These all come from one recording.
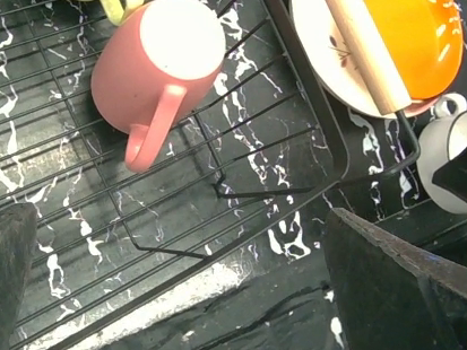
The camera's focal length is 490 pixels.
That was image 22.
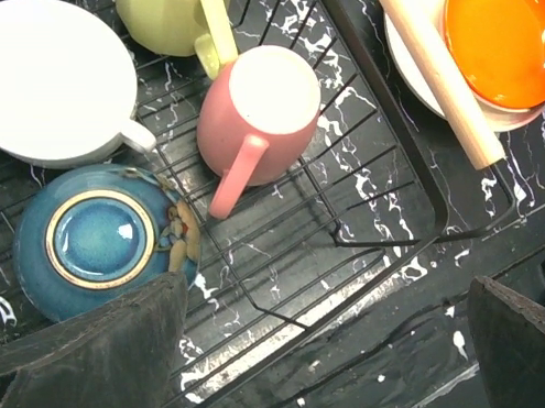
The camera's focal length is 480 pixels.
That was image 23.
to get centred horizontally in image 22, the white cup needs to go left.
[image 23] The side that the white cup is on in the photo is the left.
